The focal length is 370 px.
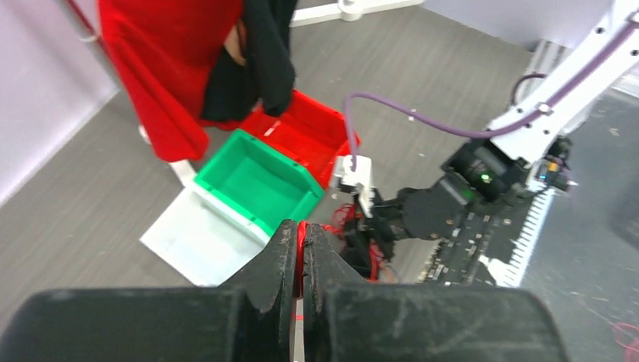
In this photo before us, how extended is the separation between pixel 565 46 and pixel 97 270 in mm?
1022

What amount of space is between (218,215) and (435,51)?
57.4 cm

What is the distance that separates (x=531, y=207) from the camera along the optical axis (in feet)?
2.14

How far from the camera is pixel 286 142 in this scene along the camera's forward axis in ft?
2.31

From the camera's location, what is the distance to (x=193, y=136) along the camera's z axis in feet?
1.77

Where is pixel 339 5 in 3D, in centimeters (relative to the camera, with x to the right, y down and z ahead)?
(4.4, -39.3, 82.0)

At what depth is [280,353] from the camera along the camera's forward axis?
0.06 metres

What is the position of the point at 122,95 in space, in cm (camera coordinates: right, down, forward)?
(-41.7, -18.1, 75.3)

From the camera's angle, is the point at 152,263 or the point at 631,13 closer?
the point at 631,13

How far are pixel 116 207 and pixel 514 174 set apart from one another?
0.64 meters

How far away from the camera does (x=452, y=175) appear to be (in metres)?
0.42

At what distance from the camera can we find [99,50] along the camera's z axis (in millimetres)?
494

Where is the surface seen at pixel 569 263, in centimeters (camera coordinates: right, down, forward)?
(40.8, 13.5, 61.1)

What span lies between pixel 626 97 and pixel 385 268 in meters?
0.60

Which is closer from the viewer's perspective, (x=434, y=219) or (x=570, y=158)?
(x=434, y=219)

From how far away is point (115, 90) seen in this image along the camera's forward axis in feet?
2.52

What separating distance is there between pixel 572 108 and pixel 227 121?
1.778ft

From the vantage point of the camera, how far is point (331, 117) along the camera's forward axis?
2.130 feet

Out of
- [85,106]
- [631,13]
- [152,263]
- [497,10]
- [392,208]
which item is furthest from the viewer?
[497,10]

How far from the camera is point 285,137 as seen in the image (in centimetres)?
71.0

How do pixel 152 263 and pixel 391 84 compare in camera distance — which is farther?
pixel 391 84

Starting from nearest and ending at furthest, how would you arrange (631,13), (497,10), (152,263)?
(631,13)
(152,263)
(497,10)

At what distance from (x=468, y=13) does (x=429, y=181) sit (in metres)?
0.44
